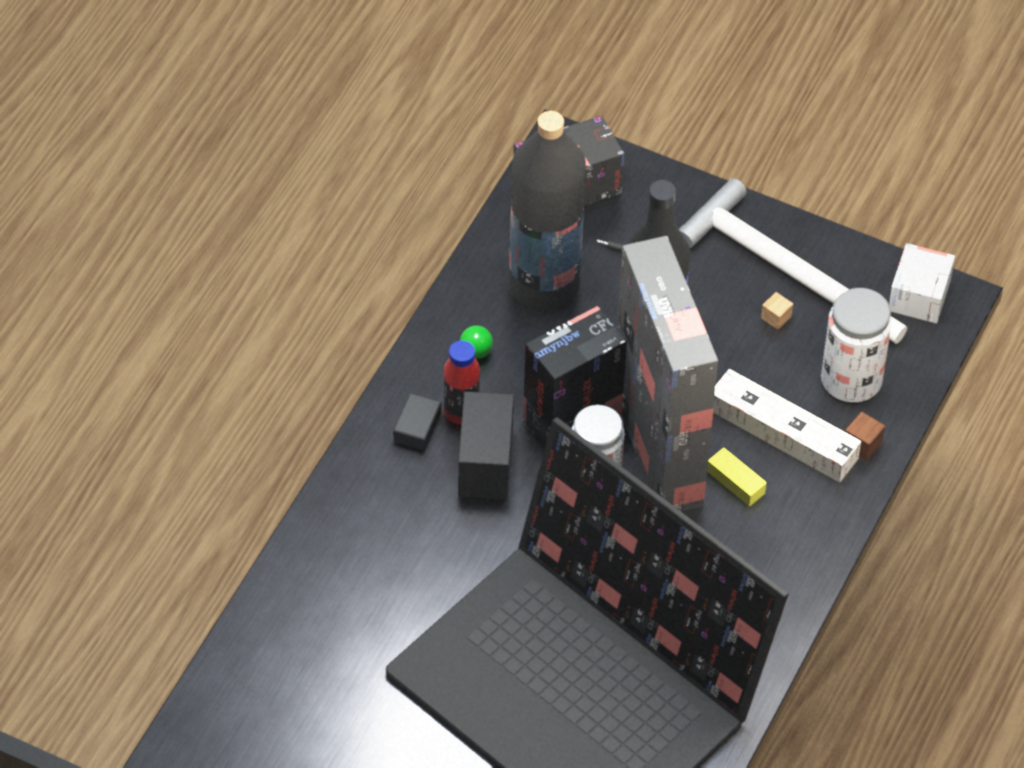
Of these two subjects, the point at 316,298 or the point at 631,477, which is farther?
the point at 316,298

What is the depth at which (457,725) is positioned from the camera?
451.9 centimetres

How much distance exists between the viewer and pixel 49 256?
18.997 feet

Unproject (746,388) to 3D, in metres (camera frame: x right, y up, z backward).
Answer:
(0.282, -0.005, -4.774)

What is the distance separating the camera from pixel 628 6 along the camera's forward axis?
20.001 ft

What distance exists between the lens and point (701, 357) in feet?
14.705

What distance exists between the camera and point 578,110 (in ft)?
19.593

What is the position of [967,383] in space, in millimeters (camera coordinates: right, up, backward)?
(653, 1, -5685)

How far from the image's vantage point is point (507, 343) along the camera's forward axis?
191.10 inches

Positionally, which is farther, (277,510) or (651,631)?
(277,510)

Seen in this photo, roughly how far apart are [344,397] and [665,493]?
107.3 centimetres

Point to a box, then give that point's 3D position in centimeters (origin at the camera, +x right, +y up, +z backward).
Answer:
(485, 445), at (-3.1, -7.2, -467.4)

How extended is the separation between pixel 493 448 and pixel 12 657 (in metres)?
1.013

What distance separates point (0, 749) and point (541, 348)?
2.982 feet

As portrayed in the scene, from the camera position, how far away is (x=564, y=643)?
4585mm

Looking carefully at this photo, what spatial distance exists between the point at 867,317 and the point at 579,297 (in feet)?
1.274

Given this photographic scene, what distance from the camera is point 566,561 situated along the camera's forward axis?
15.133ft
